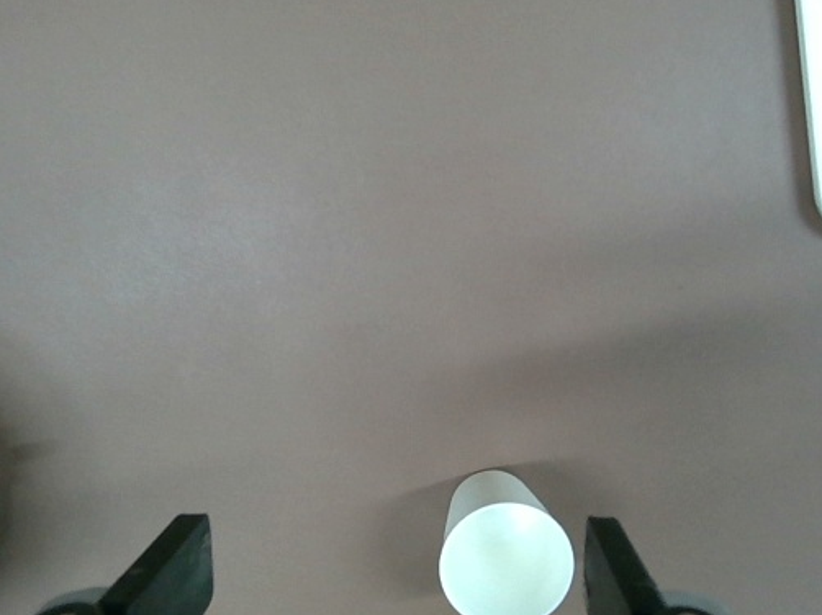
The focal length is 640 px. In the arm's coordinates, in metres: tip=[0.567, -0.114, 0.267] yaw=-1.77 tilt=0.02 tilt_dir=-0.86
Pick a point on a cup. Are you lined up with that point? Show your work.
Cup: at (506, 556)
Going straight down, the gripper lands at: (417, 375)
Gap right in the picture ≈ 0.049 m
Gap up in the picture ≈ -0.088 m
Picture right, in the arm's axes = (cos(yaw), sin(yaw)) = (cos(-1.77), sin(-1.77)) = (-0.198, -0.980)
Picture up, in the arm's axes = (-sin(yaw), cos(yaw)) = (0.980, -0.198)
Move = gap right · picture right + gap up · picture up = 0.049 · (-0.198, -0.980) + (-0.088) · (0.980, -0.198) = (-0.096, -0.031) m
New position = tip + move = (0.567, -0.114) + (-0.096, -0.031) = (0.471, -0.145) m
Length of the move = √((-0.096)² + (-0.031)²) = 0.101 m
Lined up (within 0.02 m)? 0.101 ≥ 0.02, so no
